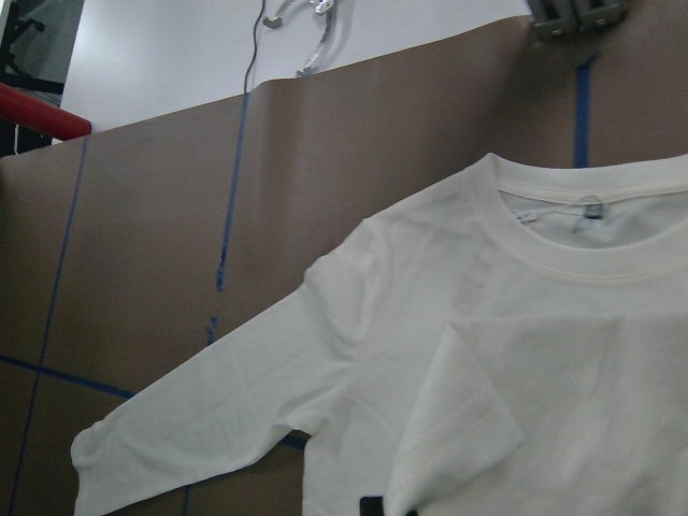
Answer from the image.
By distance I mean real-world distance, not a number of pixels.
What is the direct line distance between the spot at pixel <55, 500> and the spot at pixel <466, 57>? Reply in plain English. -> It comes to 77.6 cm.
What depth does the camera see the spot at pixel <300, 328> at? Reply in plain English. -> 50.9 cm from the camera.
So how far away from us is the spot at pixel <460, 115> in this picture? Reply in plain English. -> The camera is 45.6 cm from the spot at pixel <460, 115>.
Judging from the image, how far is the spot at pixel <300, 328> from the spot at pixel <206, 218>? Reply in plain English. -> It comes to 21.7 cm.
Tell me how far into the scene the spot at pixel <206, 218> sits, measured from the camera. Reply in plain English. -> Around 63.2 cm.
